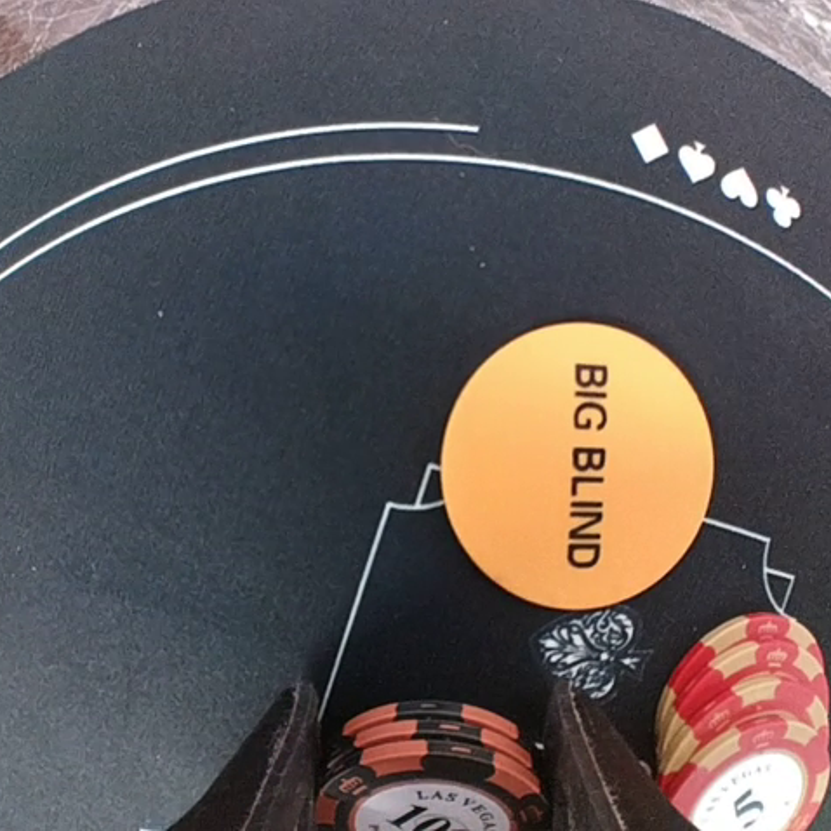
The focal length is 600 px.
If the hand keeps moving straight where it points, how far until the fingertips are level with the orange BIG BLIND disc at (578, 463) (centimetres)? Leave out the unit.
2.3
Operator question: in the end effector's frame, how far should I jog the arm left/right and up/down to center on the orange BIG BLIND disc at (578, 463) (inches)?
1.0 right, 1.5 up
